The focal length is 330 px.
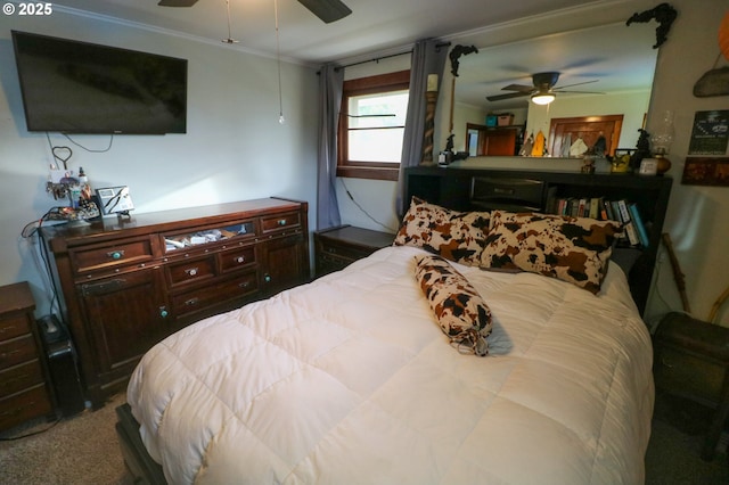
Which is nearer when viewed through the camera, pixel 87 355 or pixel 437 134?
pixel 87 355

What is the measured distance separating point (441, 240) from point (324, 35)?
1861 mm

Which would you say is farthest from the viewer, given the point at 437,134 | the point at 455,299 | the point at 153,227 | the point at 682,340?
the point at 437,134

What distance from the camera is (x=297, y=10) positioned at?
2.10m

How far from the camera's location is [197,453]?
3.00 feet

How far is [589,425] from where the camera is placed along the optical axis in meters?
0.89

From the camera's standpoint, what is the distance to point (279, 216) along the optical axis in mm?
2844

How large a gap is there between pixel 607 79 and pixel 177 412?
288 centimetres

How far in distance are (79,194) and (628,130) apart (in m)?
3.51

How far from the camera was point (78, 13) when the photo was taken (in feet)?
6.79

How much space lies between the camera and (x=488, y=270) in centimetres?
205

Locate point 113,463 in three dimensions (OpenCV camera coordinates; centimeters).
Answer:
(-124, 109, 162)

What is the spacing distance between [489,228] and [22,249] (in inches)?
119

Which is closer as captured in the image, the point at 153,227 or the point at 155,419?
the point at 155,419

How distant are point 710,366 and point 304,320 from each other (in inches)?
82.5

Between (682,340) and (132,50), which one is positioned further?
(132,50)

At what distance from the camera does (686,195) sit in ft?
6.37

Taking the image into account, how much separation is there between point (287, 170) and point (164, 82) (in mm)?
1348

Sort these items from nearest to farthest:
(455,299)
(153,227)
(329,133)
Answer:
1. (455,299)
2. (153,227)
3. (329,133)

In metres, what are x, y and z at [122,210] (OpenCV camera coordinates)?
(-1.67, -0.22, 2.26)

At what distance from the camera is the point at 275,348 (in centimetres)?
122

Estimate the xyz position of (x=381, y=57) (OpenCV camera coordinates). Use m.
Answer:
(0.15, -1.74, 3.07)

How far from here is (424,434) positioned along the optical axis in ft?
2.76
